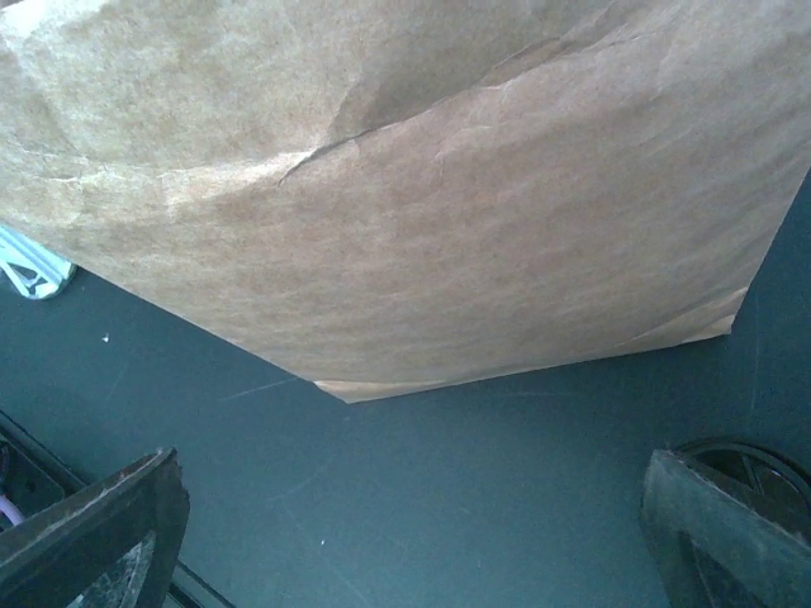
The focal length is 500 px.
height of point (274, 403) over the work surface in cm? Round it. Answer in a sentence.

Its height is 0 cm.

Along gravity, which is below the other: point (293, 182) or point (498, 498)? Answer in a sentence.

It's point (498, 498).

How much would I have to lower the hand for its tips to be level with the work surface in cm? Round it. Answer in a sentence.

I'd estimate 24 cm.

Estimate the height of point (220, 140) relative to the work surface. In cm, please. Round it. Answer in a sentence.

Its height is 27 cm.

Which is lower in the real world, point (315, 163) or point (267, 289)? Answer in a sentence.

It's point (267, 289).

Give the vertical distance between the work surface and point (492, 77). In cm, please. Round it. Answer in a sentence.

It's 25 cm up.

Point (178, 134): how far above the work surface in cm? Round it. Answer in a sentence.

Its height is 27 cm.

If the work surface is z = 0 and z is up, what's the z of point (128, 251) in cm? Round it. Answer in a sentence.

Its height is 24 cm.

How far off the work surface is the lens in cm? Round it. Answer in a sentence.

The camera is at 33 cm.

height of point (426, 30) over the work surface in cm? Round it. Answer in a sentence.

Its height is 27 cm.

